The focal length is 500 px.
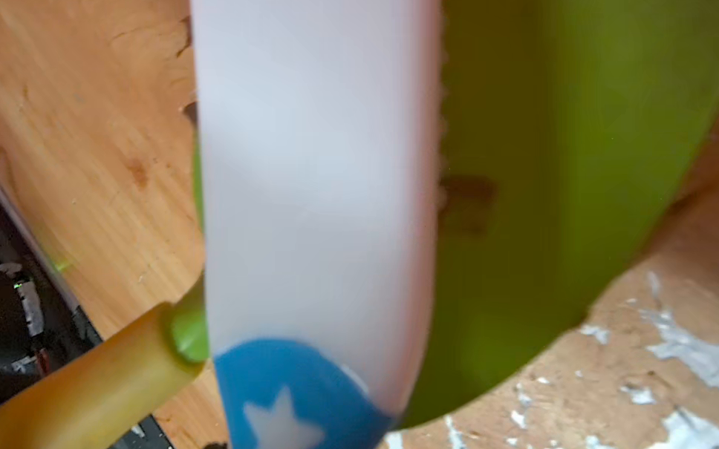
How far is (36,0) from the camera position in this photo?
0.270 meters

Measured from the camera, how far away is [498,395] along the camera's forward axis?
166mm

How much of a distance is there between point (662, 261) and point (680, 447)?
1.74 inches

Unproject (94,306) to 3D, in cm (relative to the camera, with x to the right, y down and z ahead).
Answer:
(-16.8, 4.8, 29.6)

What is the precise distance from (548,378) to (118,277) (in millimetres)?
227

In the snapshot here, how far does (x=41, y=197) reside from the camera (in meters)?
0.311

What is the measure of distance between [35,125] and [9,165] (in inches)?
2.31

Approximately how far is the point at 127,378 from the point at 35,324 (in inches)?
11.29

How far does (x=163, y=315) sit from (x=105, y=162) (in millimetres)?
192

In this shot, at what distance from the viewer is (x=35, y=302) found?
12.68 inches

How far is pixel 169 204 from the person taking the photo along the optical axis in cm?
23.6

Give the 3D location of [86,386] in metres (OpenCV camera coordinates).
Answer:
(-0.059, 0.033, 0.102)

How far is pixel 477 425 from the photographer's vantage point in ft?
0.561

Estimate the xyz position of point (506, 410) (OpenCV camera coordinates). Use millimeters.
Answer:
(43, 52, 165)

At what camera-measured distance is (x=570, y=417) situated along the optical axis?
15.6 cm

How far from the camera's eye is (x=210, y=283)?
0.075 metres

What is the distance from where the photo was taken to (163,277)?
0.250 meters
